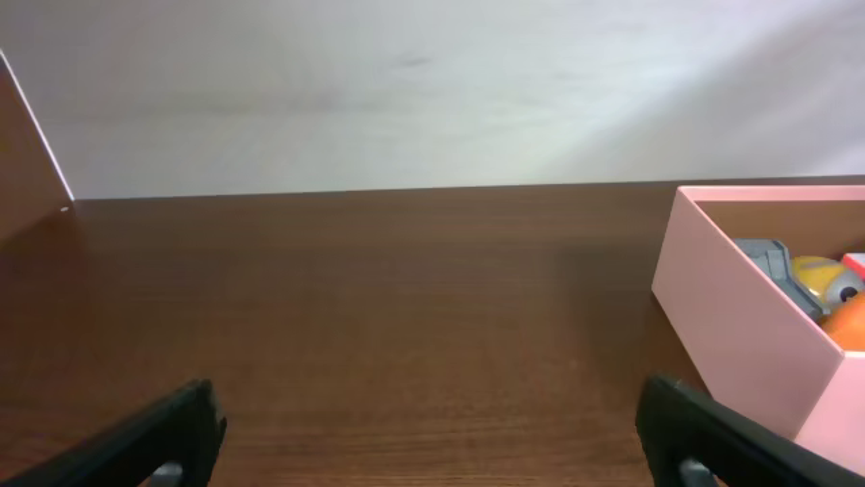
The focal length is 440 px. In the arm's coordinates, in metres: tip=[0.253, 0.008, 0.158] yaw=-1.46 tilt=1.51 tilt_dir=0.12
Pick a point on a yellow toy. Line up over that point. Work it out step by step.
Yellow toy: pixel (833, 283)
Spot straight below the gripper: below the image
Offset right in the image ≈ 0.283 m
Offset up in the image ≈ 0.194 m
Image right, in the arm's axes = (cos(yaw), sin(yaw)) = (cos(-1.46), sin(-1.46)) = (0.111, -0.994)
Image up, in the arm's axes = (-sin(yaw), cos(yaw)) = (0.994, 0.111)
Move = offset right × image right + offset up × image up = 0.283 × (0.111, -0.994) + 0.194 × (0.994, 0.111) = (0.224, -0.260) m
Goal = tip + move = (0.253, 0.008) + (0.224, -0.260) = (0.477, -0.252) m
Length of the move = √(0.224² + (-0.260)²) = 0.343 m
Already lined up (within 0.02 m)? 0.343 ≥ 0.02, so no
